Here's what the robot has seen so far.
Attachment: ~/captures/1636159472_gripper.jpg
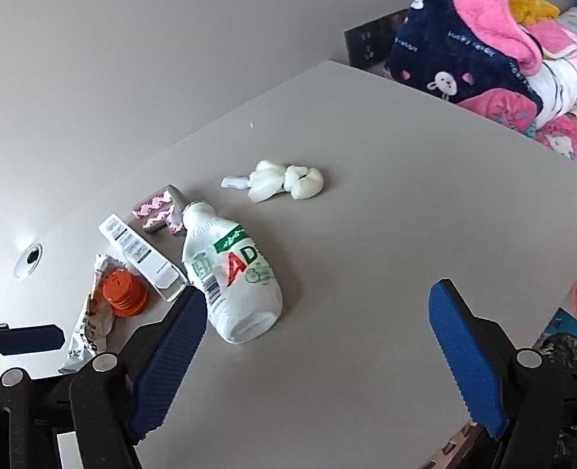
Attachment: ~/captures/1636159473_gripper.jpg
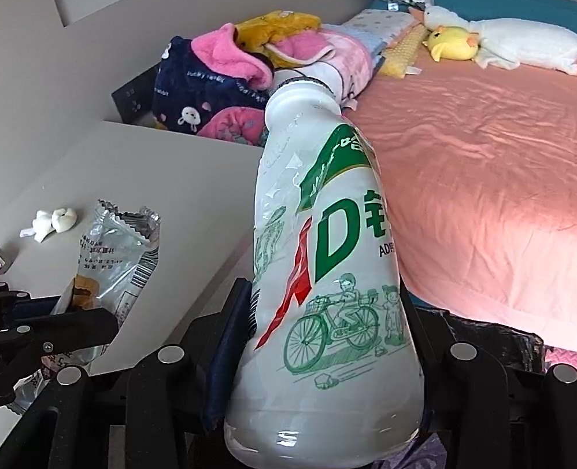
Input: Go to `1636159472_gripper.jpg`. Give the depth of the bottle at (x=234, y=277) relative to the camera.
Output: 0.273 meters
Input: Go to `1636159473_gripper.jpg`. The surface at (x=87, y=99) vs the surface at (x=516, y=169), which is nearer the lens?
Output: the surface at (x=87, y=99)
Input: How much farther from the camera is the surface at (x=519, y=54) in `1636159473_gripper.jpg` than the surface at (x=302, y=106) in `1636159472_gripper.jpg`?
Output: 0.562 meters
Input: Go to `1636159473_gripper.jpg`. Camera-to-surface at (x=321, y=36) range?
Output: 0.852 meters
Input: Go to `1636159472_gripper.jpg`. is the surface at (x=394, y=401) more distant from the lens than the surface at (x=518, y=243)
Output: no
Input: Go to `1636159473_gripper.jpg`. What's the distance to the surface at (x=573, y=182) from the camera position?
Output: 0.661 meters
